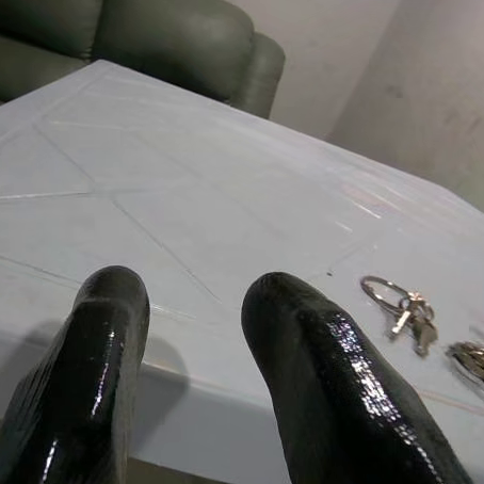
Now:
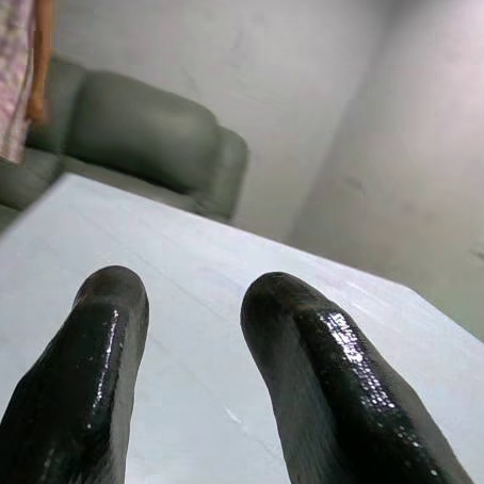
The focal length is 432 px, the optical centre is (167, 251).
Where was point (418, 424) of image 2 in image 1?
on the gripper
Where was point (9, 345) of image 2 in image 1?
[61, 146]
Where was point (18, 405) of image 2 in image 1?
on the gripper
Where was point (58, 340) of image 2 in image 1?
on the gripper
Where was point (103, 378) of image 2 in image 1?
on the gripper
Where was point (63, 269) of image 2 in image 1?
[104, 114]
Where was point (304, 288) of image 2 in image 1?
on the gripper
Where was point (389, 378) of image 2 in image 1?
on the gripper
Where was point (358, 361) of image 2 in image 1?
on the gripper
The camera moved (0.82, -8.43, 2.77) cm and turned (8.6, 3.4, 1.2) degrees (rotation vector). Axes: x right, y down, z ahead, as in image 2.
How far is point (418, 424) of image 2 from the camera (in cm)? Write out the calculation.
In image 1: it moves with the camera, so can't triangulate
Depth by eye ≈ 5.8 cm
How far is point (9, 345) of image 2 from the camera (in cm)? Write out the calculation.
In image 1: (61, 146)
Lens distortion: small
With the camera's turn undone = (61, 146) rotated by (-8.6, -3.4, -1.2) degrees = (35, 214)
Shift in y = 214 − 345 = -131 px
Pixels from centre = 214 − 251 = -37 px
Depth = (focal length × move down − pixels from centre × move ahead) / shift = (432 × (-8.43) − (-37) × 2.77) / (-131) = (-3641.76 − (-102.49)) / (-131) = -3539.27 / (-131) = 27.0 cm
